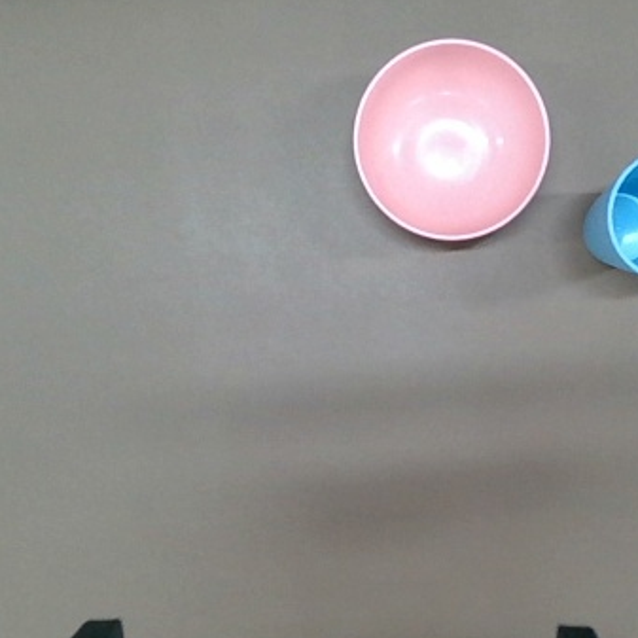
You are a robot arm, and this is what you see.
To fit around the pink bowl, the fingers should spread 13.7 cm.
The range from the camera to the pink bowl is 54.0 cm.
